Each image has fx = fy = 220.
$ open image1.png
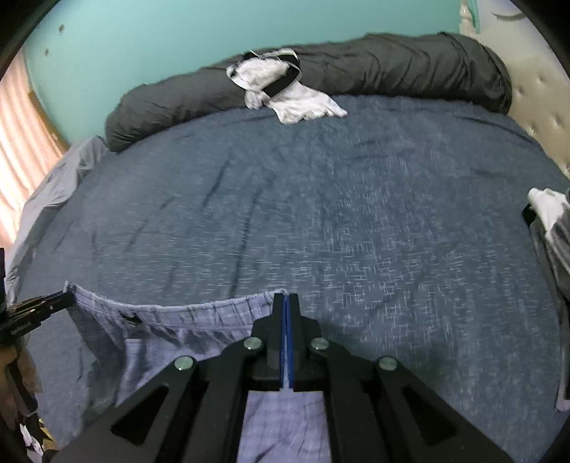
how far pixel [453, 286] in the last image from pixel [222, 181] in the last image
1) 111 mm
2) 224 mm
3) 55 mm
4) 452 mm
4)
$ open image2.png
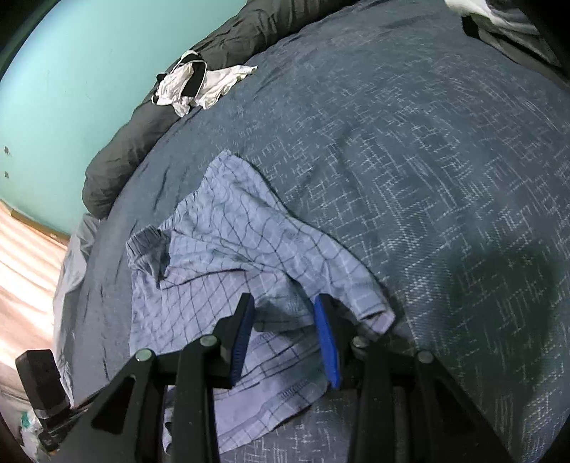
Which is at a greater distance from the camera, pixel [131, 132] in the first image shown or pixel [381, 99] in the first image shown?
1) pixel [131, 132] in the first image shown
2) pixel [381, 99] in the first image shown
1)
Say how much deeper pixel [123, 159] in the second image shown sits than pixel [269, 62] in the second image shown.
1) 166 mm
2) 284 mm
2)
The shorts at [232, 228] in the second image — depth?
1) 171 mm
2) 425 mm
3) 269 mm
1)
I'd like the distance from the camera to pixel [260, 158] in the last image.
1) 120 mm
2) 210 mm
2)
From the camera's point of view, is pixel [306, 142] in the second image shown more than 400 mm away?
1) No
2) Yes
1)
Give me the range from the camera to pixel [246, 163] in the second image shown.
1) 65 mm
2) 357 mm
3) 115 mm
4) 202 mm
4)
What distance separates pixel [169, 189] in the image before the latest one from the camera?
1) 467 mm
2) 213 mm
1)
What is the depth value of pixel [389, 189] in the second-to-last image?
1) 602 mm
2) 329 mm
2)
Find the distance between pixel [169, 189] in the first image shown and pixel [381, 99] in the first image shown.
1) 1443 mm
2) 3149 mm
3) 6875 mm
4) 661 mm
4)
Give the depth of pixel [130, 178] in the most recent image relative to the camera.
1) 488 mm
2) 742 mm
2)
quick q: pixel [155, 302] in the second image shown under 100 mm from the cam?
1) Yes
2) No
2)
